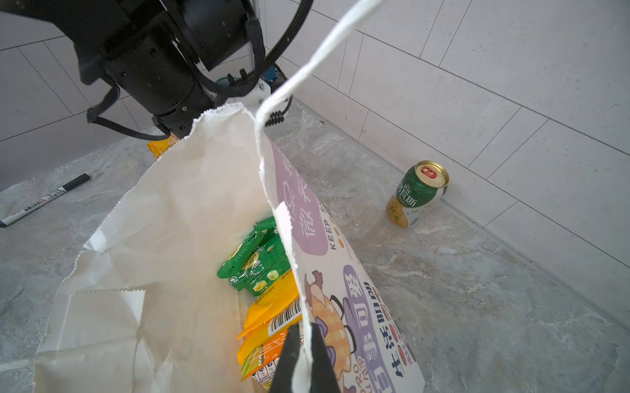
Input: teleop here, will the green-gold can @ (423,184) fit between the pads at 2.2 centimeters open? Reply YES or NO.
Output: NO.
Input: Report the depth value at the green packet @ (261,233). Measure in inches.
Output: 11.2
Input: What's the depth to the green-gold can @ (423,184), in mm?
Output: 344
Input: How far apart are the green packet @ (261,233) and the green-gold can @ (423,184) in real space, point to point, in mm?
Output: 257
